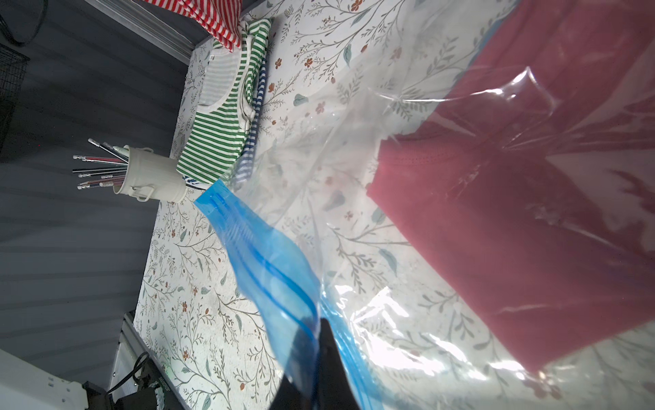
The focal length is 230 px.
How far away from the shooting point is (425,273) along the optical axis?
0.669 ft

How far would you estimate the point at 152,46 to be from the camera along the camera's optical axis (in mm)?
617

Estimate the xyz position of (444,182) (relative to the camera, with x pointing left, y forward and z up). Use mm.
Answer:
(-110, 199, 15)

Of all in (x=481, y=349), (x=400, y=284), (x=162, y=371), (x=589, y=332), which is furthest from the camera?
(x=162, y=371)

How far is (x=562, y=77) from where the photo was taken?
15.5 centimetres

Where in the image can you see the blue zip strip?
(262, 255)

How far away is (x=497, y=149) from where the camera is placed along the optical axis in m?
0.180

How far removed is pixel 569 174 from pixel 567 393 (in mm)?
130

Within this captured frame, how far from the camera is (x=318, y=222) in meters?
0.281

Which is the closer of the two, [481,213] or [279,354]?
[481,213]

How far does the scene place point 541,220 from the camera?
0.524 feet

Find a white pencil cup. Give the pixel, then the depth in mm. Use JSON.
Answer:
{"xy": [152, 175], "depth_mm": 456}

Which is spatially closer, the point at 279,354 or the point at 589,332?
the point at 589,332

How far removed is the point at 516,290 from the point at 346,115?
0.737ft

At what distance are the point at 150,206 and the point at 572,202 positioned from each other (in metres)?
0.803

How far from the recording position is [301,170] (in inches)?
12.35

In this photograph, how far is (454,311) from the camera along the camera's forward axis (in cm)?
18.6

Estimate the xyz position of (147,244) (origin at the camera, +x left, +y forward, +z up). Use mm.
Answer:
(478, 647, -115)

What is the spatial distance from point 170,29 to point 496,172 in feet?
2.639
